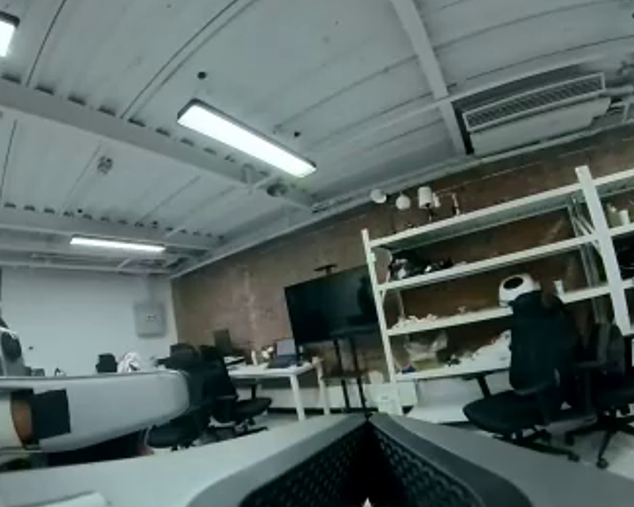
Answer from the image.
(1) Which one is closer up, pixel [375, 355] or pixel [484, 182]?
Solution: pixel [484, 182]
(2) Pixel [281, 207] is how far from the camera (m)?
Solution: 4.15
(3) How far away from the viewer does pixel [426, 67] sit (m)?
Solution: 1.69
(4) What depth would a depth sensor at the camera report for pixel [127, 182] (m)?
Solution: 2.83
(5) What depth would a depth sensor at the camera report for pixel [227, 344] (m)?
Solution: 4.17
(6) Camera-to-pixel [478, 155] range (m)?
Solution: 2.61
